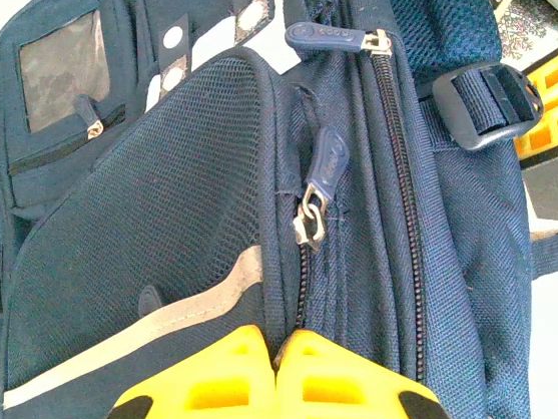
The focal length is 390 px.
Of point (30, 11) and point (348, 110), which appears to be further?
point (30, 11)

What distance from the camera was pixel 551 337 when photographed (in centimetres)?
27.3

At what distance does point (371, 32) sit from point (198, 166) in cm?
7.4

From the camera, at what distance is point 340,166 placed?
11.5cm

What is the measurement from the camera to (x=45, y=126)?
286 millimetres

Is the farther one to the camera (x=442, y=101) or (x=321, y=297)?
(x=442, y=101)

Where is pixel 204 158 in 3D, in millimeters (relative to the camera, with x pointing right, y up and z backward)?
(-25, 17, -130)

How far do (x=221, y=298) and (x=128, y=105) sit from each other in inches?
8.20

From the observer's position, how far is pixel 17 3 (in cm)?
38.8

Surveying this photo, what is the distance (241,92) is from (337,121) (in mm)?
31

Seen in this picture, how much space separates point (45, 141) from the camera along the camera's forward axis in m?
0.284

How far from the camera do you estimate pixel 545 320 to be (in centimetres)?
27.5

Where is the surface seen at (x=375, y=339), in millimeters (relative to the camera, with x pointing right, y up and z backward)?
(26, -35, -105)

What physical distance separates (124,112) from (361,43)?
0.664ft

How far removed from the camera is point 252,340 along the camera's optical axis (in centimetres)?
8.3

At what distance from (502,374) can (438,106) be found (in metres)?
0.096

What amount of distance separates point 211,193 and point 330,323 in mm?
54

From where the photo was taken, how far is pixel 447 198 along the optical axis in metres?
0.144

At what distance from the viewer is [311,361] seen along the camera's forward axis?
0.243 ft

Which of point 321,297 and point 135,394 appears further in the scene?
point 321,297

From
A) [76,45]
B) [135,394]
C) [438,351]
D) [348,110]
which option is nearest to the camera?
[135,394]

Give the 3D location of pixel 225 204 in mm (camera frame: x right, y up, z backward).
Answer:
(-16, 1, -120)

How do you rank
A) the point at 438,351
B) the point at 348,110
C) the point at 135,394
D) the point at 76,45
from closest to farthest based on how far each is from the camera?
the point at 135,394, the point at 438,351, the point at 348,110, the point at 76,45
